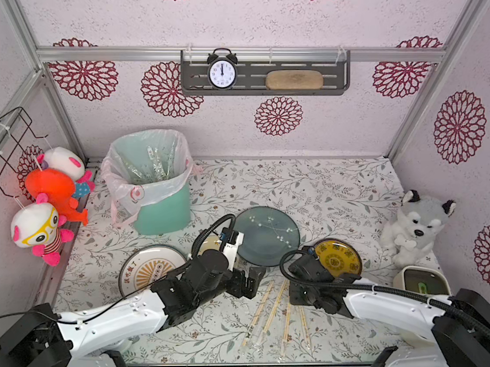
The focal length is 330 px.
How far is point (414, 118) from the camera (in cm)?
111.0
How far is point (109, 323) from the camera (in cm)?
49.7
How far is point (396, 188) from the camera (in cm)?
114.8
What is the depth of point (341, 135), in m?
1.220
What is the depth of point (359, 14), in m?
0.870
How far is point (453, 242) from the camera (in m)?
0.952
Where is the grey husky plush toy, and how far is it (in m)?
(418, 223), 0.850 m
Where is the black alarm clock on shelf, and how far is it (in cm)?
(222, 63), 90.7 cm
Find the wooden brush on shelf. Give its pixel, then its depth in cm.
(275, 80), 92.3 cm
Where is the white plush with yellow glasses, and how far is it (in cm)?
(38, 227), 81.1 cm
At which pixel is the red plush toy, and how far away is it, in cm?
(57, 185), 88.3 cm
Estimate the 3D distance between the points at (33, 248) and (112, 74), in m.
0.558
